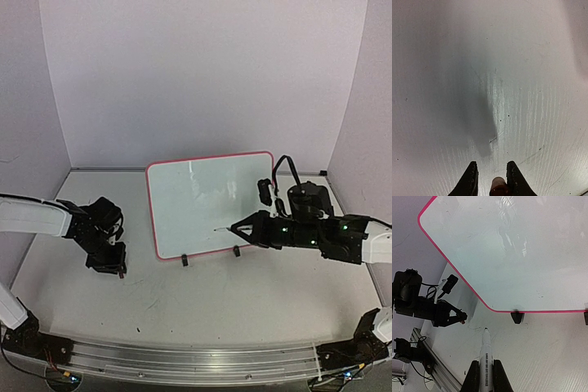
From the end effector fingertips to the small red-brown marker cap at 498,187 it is 22 mm.
